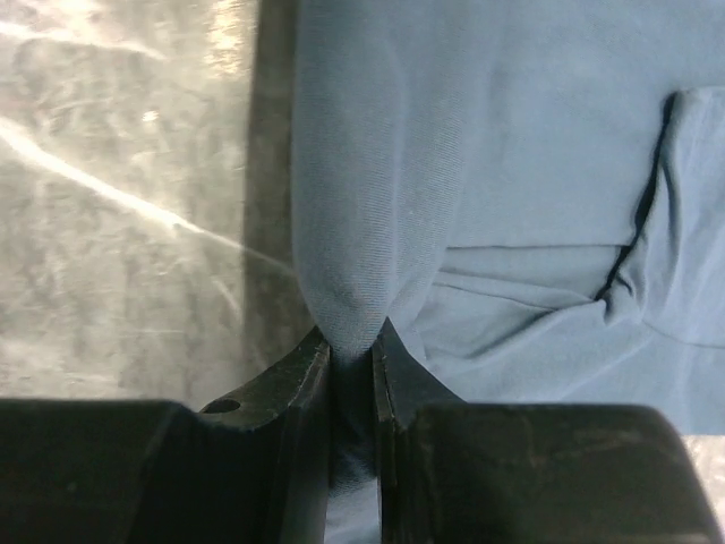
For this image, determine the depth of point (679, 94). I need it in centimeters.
Maybe 20.7cm.
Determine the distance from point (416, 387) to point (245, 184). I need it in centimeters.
Roughly 8.5cm in a straight line.
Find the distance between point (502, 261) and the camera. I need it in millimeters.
That's 186mm.
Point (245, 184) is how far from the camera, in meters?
Somewhere near 0.137m.
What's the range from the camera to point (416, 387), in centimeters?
Maybe 8.6cm.
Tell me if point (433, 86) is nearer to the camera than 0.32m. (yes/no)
yes
